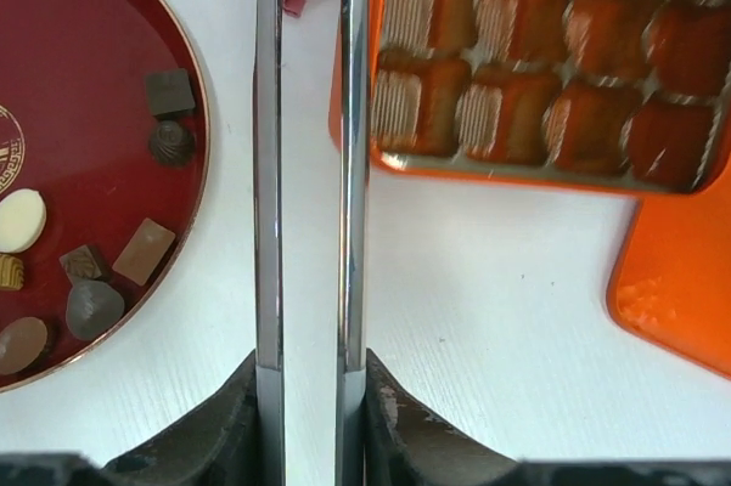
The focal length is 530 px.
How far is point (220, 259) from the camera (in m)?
0.328
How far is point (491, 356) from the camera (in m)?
0.336
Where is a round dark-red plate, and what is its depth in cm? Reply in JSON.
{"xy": [22, 69], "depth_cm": 32.8}
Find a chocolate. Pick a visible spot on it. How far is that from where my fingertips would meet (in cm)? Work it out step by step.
Where the fingertips would meet: at (312, 359), depth ≈ 14.9 cm
Chocolate: at (94, 315), depth ≈ 29.4 cm
Forward = object depth - fingertip depth = 29.4 - 14.9 = 14.5 cm
Right of the fingertips ≈ -12.5 cm
Down from the fingertips ≈ -0.7 cm
Straight-line distance = √(forward² + right² + down²) = √(14.5² + (-12.5)² + (-0.7)²) = 19.2 cm
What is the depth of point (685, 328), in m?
0.345
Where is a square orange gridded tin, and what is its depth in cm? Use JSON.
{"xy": [582, 94], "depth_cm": 24.3}
